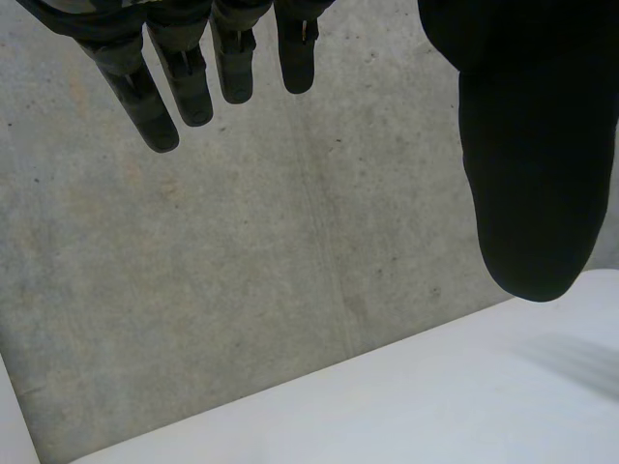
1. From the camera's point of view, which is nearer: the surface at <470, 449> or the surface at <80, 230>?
surface at <470, 449>
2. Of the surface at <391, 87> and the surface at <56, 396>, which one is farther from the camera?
surface at <391, 87>
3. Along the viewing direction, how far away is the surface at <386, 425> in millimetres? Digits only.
535
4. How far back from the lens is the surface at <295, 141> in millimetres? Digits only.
709
